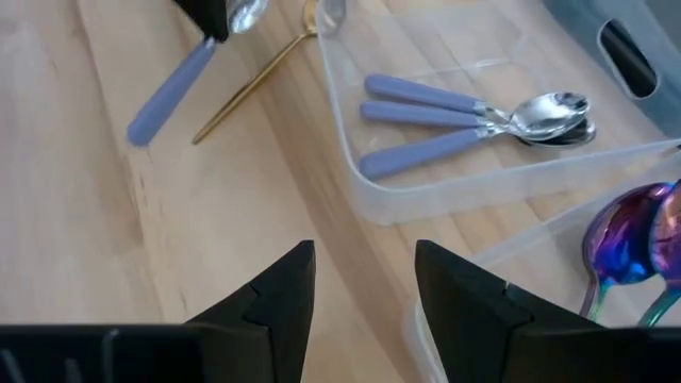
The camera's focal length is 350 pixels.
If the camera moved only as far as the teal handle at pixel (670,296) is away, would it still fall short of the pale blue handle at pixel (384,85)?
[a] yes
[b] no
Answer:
a
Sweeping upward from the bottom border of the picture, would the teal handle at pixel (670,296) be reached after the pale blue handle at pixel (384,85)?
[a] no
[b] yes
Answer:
a
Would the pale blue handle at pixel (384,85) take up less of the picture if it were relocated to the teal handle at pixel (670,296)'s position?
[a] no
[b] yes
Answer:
a
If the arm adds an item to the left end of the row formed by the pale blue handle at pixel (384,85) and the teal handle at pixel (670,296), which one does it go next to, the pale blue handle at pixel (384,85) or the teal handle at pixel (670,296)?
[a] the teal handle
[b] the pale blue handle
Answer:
b
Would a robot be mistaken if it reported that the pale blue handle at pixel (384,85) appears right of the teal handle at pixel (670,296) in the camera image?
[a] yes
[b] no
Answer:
a
